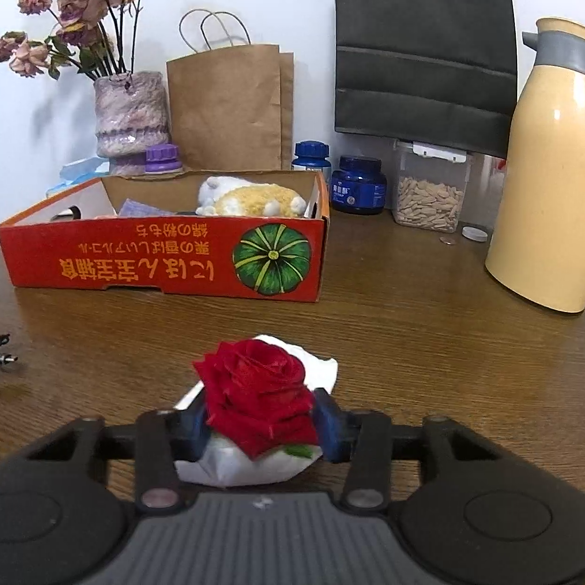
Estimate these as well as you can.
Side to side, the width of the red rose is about 36mm.
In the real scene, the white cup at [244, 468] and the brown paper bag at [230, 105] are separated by 508mm, point to point.
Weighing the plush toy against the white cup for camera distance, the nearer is the white cup.
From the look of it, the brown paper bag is 463mm from the camera.
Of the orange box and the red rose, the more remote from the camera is the orange box.
